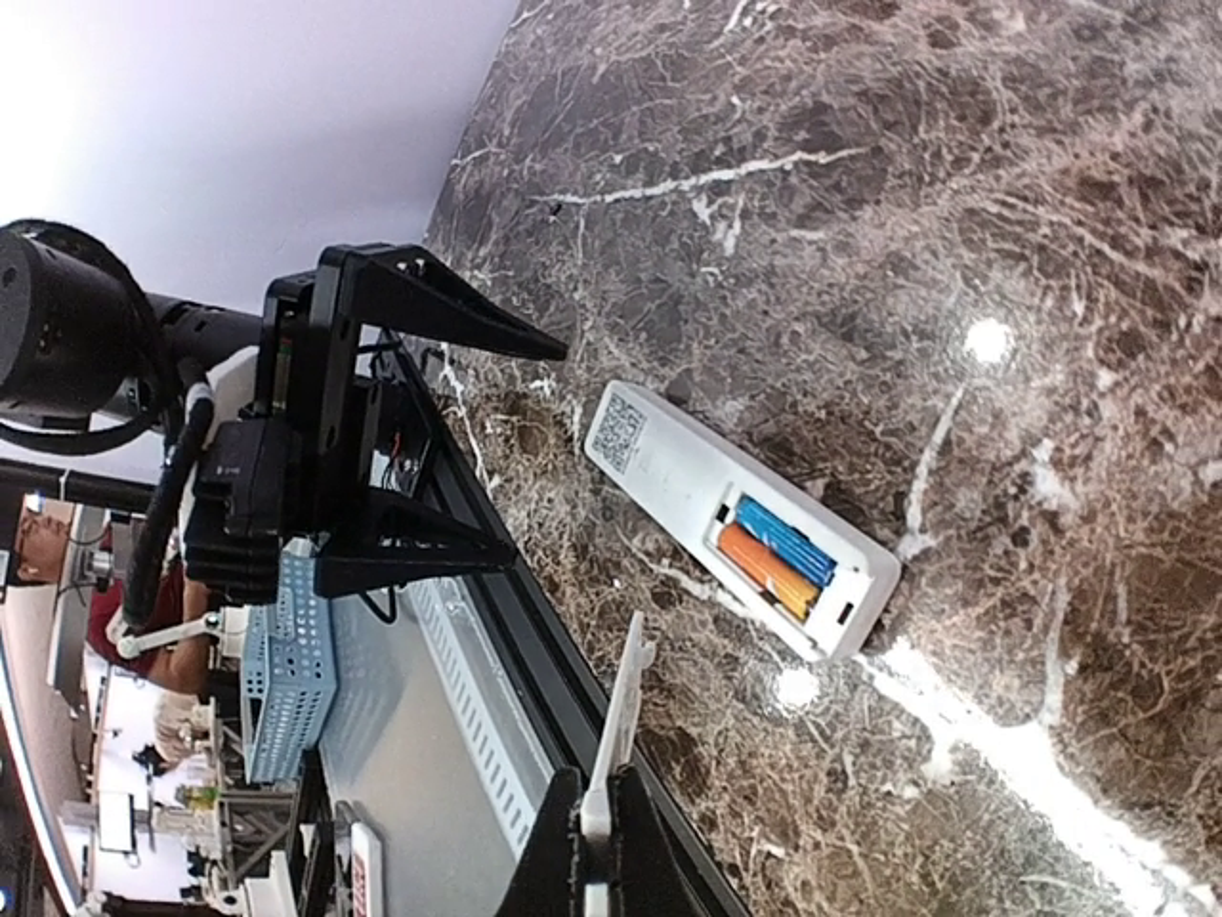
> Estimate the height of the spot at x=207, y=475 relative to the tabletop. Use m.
It's 0.170 metres up.
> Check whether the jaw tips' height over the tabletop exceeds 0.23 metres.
Nope
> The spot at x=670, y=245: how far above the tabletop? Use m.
It's 0.000 metres up.
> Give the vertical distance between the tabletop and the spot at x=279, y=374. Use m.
Its height is 0.152 metres.
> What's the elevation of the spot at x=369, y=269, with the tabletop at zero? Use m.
It's 0.134 metres up.
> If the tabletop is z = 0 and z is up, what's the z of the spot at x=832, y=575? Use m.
Its height is 0.019 metres.
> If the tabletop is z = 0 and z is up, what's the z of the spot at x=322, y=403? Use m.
Its height is 0.136 metres.
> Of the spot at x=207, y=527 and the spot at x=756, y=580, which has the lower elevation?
It's the spot at x=756, y=580.
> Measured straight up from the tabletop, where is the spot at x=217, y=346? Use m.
It's 0.175 metres up.
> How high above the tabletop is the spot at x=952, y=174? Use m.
It's 0.000 metres up.
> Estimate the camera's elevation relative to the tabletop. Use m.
The camera is at 0.171 metres.
